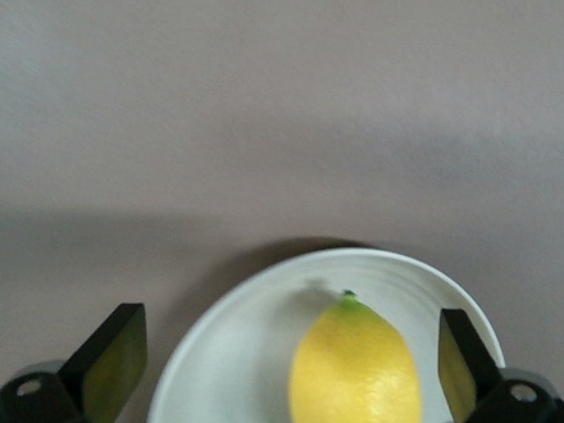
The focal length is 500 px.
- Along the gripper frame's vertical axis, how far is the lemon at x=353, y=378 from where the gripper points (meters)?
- 0.051 meters down
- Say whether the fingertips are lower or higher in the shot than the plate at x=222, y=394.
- higher
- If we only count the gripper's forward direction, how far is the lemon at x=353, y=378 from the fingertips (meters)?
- approx. 0.059 meters
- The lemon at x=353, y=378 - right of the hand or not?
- yep
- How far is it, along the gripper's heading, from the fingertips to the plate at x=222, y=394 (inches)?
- approx. 3.6 inches
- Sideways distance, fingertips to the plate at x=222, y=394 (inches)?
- 1.7 inches left
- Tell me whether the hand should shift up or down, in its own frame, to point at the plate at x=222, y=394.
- down
